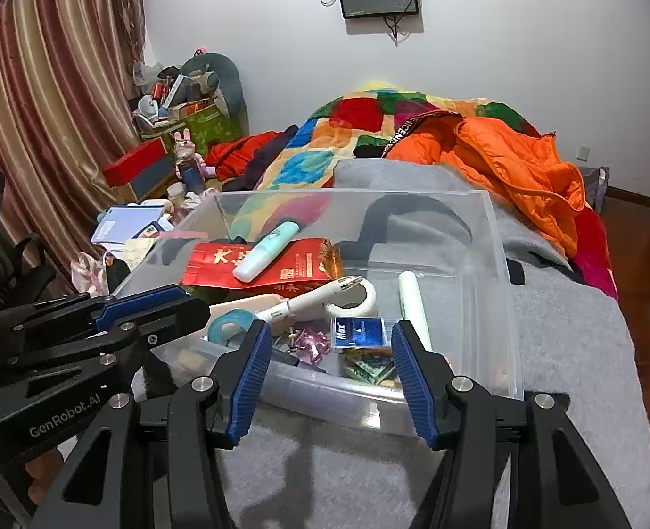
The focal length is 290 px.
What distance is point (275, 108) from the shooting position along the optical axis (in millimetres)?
1683

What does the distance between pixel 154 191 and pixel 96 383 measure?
127.2cm

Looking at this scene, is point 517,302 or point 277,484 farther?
point 517,302

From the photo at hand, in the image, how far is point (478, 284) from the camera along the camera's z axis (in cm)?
19.1

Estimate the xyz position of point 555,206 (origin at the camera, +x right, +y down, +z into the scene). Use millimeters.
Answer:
(329, -80, 313)

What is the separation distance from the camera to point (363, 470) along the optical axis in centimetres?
13.5

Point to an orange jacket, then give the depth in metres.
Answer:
(514,165), 0.343 metres

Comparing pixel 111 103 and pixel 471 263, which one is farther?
pixel 111 103

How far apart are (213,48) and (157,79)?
18.60 inches

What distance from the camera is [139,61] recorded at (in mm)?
1392

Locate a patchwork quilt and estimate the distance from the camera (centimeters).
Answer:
[330,146], 69.8 centimeters

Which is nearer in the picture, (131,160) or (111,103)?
(131,160)

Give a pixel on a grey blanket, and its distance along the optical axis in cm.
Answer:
(571, 344), 15.1 cm

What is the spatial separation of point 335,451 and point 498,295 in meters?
0.13

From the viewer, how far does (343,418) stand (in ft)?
0.48

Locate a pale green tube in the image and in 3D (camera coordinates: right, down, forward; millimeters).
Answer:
[413, 306], at (61, 30, 196)

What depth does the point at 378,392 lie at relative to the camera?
102 millimetres

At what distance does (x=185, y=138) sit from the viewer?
106.3cm

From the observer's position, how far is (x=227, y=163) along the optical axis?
3.747 ft

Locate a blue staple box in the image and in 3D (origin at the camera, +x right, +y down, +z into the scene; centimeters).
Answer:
(361, 332), at (2.2, 4.2, 17.5)

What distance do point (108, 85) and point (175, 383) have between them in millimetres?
2058

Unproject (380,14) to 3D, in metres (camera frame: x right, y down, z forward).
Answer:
(0.281, -1.270, 1.055)
